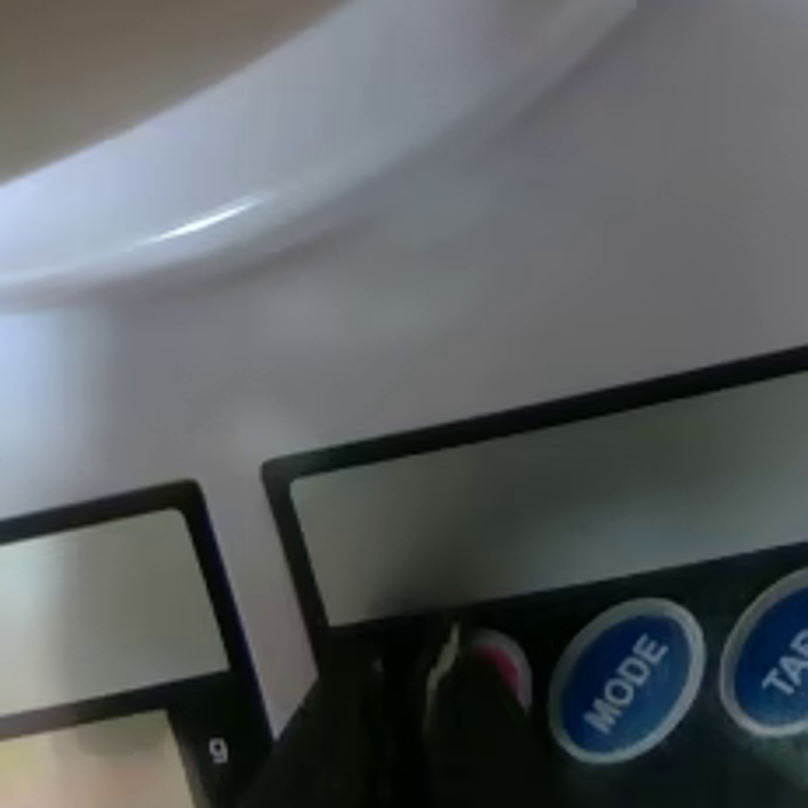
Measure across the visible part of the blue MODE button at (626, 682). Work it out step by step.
True size ≈ 1.1 cm
Opposite edges: (578, 634), (672, 728)
Apparent size = √((672 − 578)² + (728 − 634)²) = 133 px
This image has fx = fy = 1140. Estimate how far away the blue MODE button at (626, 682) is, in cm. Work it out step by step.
Distance = focal length × true size ÷ apparent size = 1140 × 1.1 ÷ 133 = 9.4 cm
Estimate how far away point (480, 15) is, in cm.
8.8
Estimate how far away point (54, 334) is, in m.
0.093
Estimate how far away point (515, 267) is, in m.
0.090
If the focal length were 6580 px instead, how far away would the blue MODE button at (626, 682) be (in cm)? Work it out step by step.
Distance = focal length × true size ÷ apparent size = 6580 × 1.1 ÷ 133 = 54.4 cm
